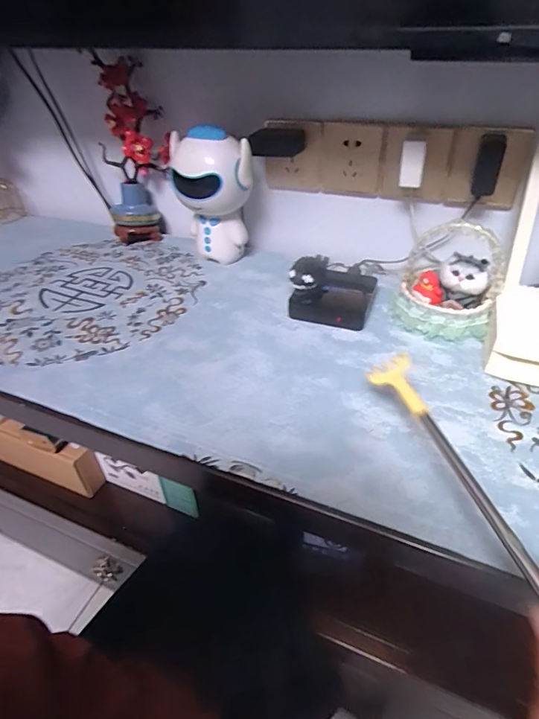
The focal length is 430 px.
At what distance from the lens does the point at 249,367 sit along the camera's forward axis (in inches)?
18.59

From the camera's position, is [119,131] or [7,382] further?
[119,131]

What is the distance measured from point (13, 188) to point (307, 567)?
2.740 feet

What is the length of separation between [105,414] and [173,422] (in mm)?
70

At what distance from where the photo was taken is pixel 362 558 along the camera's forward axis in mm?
542

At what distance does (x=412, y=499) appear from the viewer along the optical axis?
1.125ft

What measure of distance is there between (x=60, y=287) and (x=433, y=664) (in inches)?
27.52

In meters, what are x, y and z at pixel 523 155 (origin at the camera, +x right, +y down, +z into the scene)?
(0.303, -0.244, 0.509)

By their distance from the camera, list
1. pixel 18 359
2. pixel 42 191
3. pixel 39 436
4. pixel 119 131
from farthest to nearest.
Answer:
1. pixel 42 191
2. pixel 119 131
3. pixel 39 436
4. pixel 18 359

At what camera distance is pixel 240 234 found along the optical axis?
2.041 ft

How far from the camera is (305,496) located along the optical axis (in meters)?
0.348

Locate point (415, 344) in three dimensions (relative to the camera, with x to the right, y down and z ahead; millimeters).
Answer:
(170, -18, 499)

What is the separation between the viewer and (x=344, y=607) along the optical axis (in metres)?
0.559

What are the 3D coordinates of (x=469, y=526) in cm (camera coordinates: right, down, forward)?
(15.1, 12.7, 32.3)

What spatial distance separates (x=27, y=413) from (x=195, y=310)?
0.229 m

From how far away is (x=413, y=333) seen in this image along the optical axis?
513 mm

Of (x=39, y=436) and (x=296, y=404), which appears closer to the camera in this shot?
(x=296, y=404)

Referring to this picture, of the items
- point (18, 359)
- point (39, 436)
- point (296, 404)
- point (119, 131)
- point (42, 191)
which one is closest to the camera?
point (296, 404)

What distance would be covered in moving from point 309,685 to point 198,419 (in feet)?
0.885

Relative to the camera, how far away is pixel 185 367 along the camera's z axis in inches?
18.63

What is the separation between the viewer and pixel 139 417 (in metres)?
0.416

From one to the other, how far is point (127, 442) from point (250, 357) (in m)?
0.161

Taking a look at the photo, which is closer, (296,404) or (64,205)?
(296,404)
